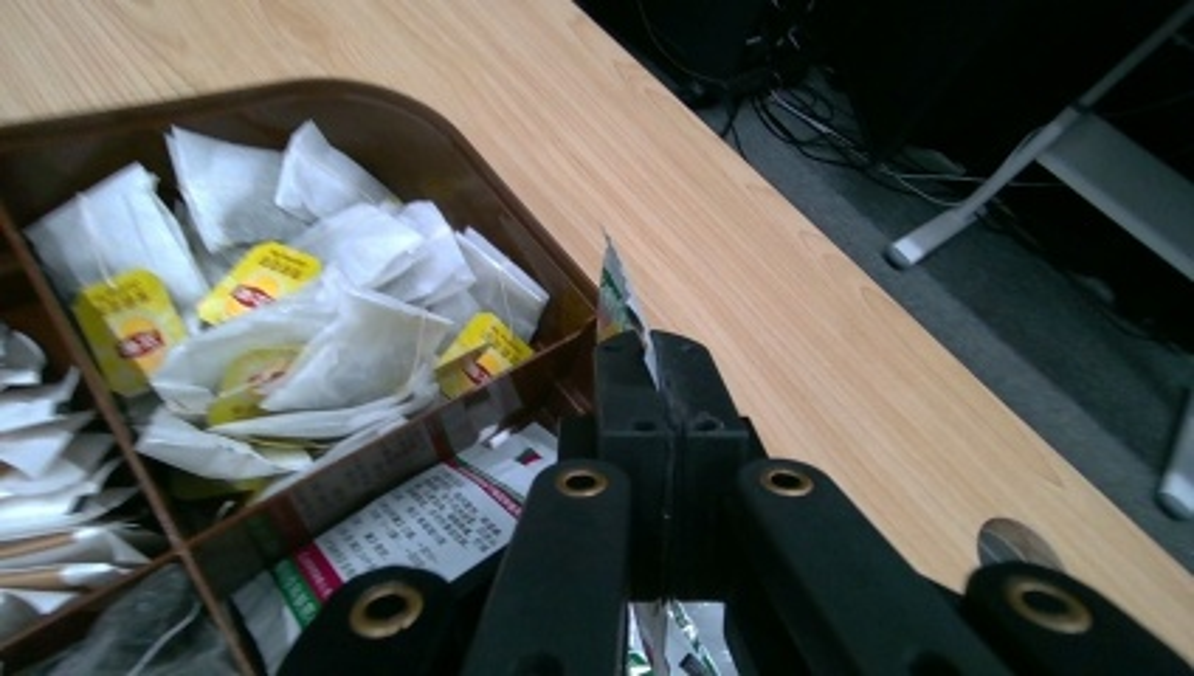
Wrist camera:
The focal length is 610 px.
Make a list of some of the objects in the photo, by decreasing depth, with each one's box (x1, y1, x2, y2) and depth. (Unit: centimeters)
- brown divided tray: [0, 82, 597, 670]; 22.9 cm
- tea bag: [273, 121, 397, 220]; 21.2 cm
- tea bag: [456, 228, 549, 341]; 20.9 cm
- tea bag: [380, 200, 476, 307]; 19.8 cm
- tea bag: [166, 127, 307, 254]; 19.3 cm
- tea bag: [290, 203, 422, 287]; 19.0 cm
- tea bag: [262, 276, 453, 411]; 17.9 cm
- tea bag: [25, 163, 208, 313]; 17.7 cm
- white printed packet: [234, 425, 558, 673]; 17.0 cm
- white paper packet: [208, 389, 436, 439]; 15.9 cm
- tea bag: [149, 287, 338, 417]; 15.7 cm
- white paper packet: [0, 431, 113, 499]; 15.3 cm
- white paper packet: [0, 411, 96, 479]; 14.3 cm
- white paper packet: [135, 408, 310, 482]; 14.1 cm
- white paper packet: [0, 487, 141, 541]; 14.0 cm
- white paper packet: [0, 524, 166, 569]; 12.6 cm
- white paper packet: [0, 563, 127, 592]; 12.2 cm

